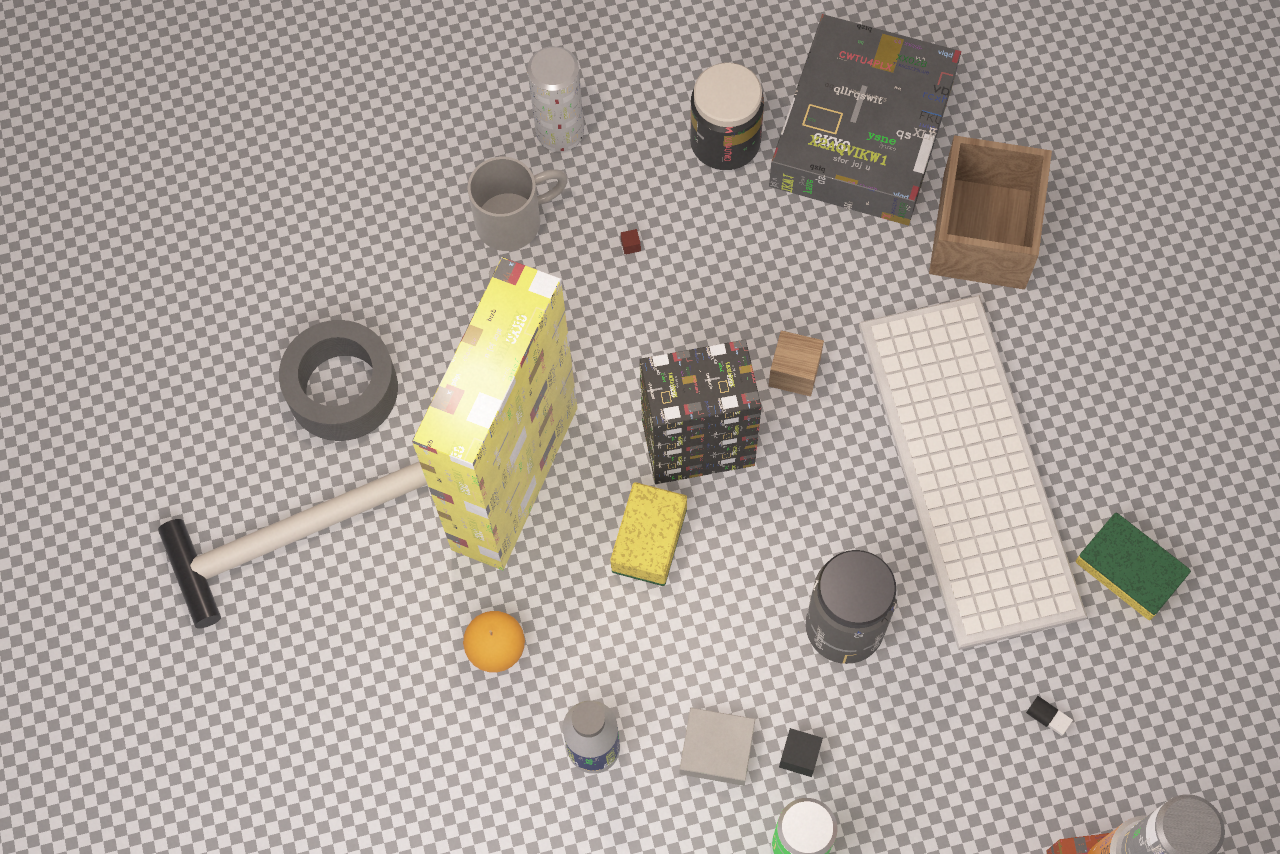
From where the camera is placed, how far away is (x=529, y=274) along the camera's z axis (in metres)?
1.68

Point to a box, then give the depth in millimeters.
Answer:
(499,413), 1639 millimeters

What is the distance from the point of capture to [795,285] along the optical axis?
2.01 meters

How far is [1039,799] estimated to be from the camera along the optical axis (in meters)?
1.81

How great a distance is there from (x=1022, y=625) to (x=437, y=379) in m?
0.64

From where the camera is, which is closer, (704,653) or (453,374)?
(453,374)

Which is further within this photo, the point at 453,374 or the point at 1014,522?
the point at 1014,522

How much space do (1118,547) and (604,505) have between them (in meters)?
0.51

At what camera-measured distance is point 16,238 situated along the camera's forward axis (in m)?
2.05

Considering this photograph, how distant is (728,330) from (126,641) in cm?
68.6

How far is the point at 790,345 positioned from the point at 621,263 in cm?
21.4

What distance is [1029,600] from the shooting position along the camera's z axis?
1.86 metres

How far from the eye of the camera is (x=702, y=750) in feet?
5.93

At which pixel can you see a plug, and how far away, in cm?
[1049, 716], 182.5 cm

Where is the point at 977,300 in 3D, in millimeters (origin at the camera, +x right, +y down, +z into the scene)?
(352, -132, 1986)

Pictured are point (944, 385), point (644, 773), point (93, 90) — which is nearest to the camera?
point (644, 773)

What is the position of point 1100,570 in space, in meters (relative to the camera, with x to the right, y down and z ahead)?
(0.451, 0.141, 1.865)

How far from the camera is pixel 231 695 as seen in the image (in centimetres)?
186.1

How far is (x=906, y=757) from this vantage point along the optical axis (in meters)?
1.83
